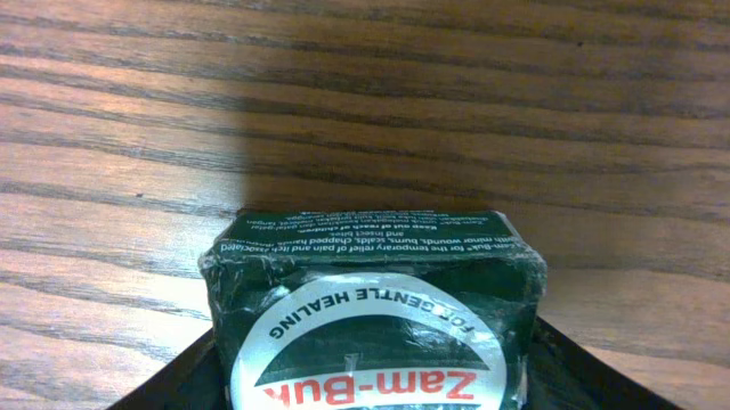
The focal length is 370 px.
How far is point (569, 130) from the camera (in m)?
0.083
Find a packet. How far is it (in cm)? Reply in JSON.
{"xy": [373, 303], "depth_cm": 6.4}
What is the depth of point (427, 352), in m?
0.066
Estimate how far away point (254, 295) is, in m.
0.064
